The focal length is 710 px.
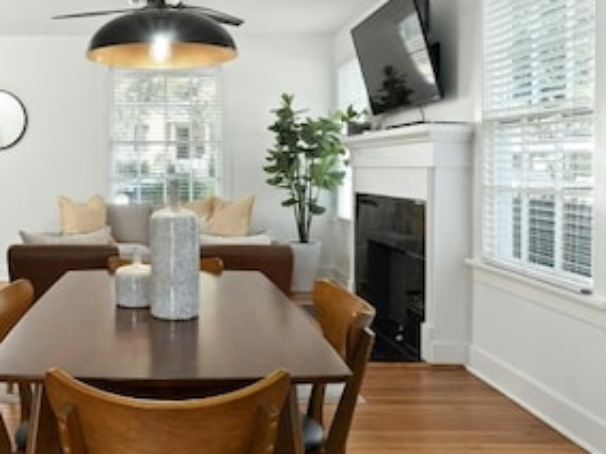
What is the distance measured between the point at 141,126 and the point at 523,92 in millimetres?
4056

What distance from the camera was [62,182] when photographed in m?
6.65

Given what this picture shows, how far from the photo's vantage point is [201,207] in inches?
255

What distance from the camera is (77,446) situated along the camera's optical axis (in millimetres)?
1214

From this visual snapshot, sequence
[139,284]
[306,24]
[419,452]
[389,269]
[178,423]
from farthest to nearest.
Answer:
[306,24] → [389,269] → [419,452] → [139,284] → [178,423]

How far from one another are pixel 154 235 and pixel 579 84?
2.13 metres

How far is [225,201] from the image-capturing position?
6746 millimetres

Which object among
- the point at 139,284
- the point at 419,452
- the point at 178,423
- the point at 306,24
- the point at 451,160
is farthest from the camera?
the point at 306,24

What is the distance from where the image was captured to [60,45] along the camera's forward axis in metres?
6.54

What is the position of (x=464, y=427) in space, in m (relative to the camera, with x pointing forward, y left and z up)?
(3.32, -0.67, -0.86)

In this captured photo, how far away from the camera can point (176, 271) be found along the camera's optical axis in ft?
6.25

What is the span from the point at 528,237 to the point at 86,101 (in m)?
4.48

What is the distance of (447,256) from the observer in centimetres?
427

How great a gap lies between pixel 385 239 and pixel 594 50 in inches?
88.5

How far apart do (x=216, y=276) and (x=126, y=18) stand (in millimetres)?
1037

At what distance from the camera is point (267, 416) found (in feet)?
4.17

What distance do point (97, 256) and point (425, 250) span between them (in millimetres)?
1907

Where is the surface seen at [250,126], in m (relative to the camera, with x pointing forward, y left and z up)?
(7.00, 0.53, 0.99)

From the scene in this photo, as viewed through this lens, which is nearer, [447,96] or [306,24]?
[447,96]

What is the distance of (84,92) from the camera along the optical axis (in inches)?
261

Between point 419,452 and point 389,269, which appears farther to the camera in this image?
point 389,269

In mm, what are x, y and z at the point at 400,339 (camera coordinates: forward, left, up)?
(4860, -593, -728)

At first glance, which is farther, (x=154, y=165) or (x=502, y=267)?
(x=154, y=165)
